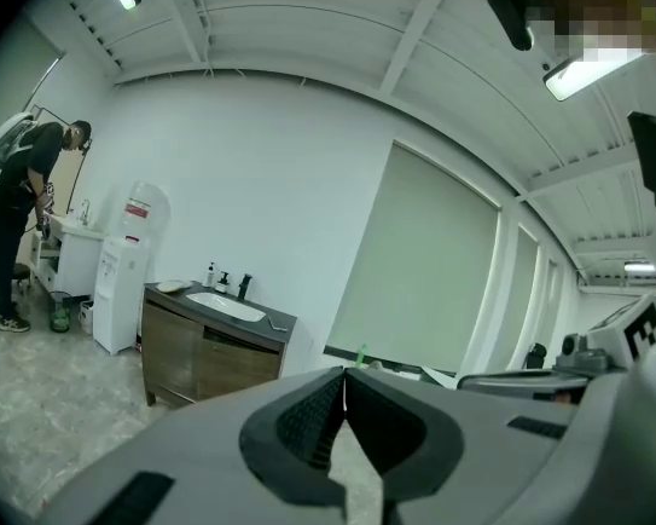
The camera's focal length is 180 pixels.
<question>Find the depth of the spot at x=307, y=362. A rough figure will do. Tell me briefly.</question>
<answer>Depth: 1.2 m.</answer>
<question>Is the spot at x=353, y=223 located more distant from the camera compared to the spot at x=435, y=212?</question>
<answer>No</answer>
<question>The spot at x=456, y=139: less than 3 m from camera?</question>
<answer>Yes</answer>
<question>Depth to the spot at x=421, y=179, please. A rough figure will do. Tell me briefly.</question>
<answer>Depth: 1.5 m.</answer>
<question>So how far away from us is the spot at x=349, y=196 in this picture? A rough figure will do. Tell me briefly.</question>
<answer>It's about 1.3 m away.</answer>
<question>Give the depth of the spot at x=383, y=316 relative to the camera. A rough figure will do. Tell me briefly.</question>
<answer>1.5 m from the camera.</answer>
